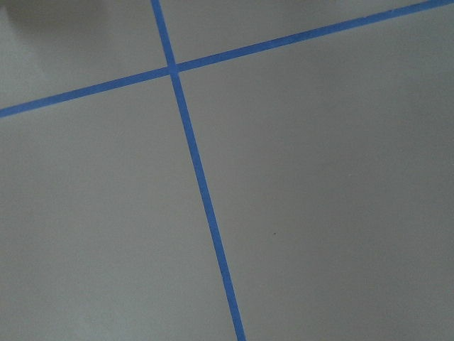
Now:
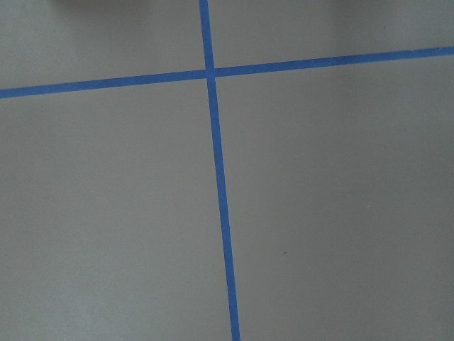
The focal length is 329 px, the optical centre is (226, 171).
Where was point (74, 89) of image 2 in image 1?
[45, 105]
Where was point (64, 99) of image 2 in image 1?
[36, 115]
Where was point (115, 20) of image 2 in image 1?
[75, 34]
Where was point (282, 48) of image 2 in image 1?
[238, 35]
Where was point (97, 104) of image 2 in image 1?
[68, 115]
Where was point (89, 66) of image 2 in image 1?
[57, 80]
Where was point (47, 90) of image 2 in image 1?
[20, 109]
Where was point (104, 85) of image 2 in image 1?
[73, 96]
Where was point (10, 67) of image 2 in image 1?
out of view
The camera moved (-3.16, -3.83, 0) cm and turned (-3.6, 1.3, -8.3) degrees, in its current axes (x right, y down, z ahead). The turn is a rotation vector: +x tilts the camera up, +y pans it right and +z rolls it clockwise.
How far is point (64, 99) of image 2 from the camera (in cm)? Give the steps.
In image 1: (36, 115)
Lens distortion: small
Corrected for the turn = (36, 115) rotated by (3.6, -1.3, 8.3) degrees = (35, 64)
Parallax in y = 64 − 99 = -35 px
Pixels from centre = 64 − 171 = -107 px
Depth = (focal length × move down − pixels from centre × move ahead) / parallax = (329 × (-3.83) − (-107) × 0) / (-35) = (-1260.07 − 0) / (-35) = -1260.07 / (-35) = 36.0 cm
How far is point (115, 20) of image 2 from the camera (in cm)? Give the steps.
In image 1: (75, 34)
Lens distortion: small
Corrected for the turn = (75, 34) rotated by (3.6, -1.3, 8.3) degrees = (85, -15)
Parallax in y = -15 − 20 = -35 px
Pixels from centre = -15 − 171 = -186 px
Depth = (focal length × move down − pixels from centre × move ahead) / parallax = (329 × (-3.83) − (-186) × 0) / (-35) = (-1260.07 − 0) / (-35) = -1260.07 / (-35) = 36.0 cm
